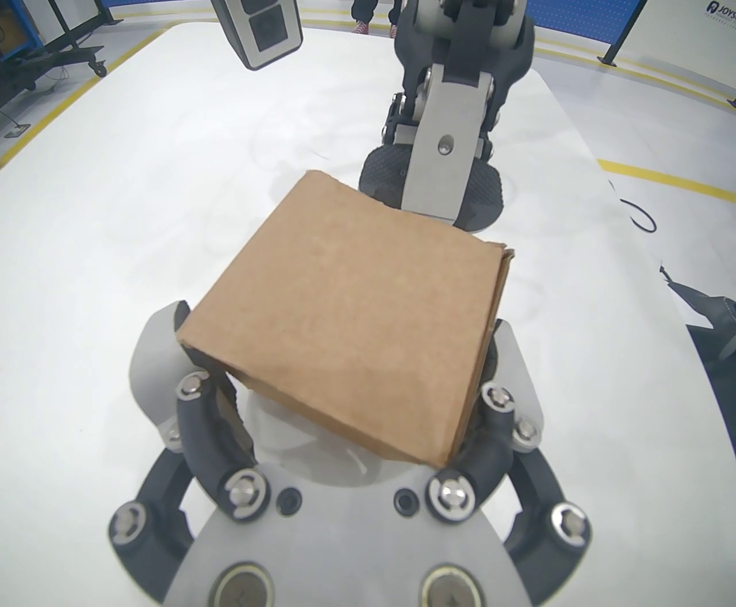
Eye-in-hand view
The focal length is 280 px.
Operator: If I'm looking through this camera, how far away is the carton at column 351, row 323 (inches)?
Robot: approx. 3.2 inches
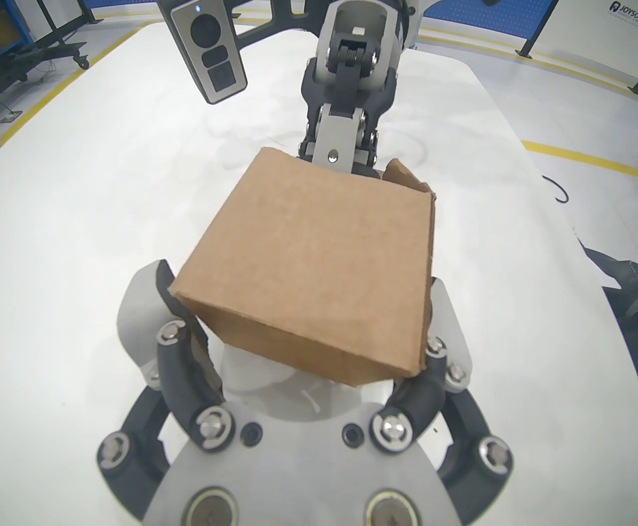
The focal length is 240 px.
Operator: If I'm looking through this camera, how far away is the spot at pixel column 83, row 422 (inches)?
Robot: approx. 4.6 inches
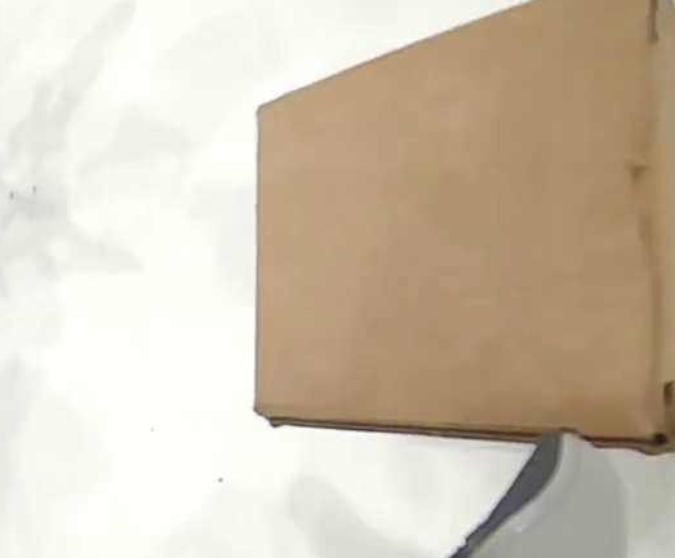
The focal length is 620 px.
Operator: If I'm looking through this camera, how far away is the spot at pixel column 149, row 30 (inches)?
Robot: approx. 12.0 inches
